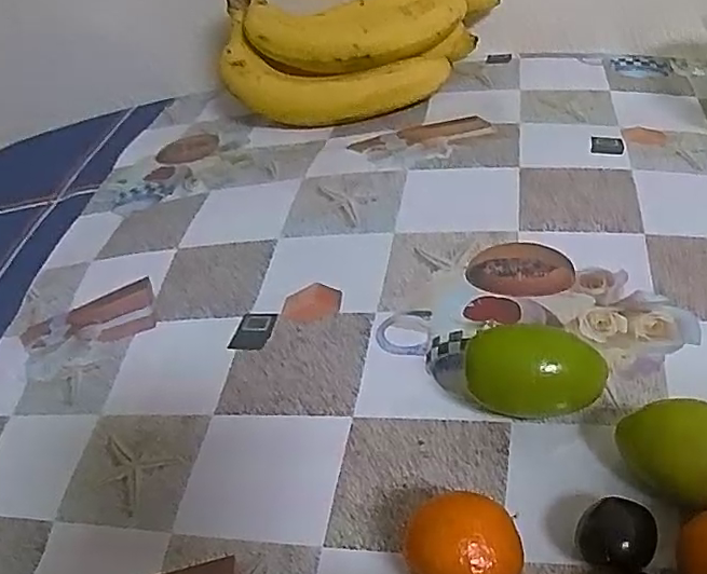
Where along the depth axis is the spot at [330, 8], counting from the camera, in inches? 21.3 in
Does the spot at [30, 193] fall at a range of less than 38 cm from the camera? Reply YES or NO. NO
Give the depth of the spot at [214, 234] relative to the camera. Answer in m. 0.407 m
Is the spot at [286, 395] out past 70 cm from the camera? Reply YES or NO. NO
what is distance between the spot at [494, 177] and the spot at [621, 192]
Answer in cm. 7.4 cm
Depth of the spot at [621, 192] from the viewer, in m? 0.357 m
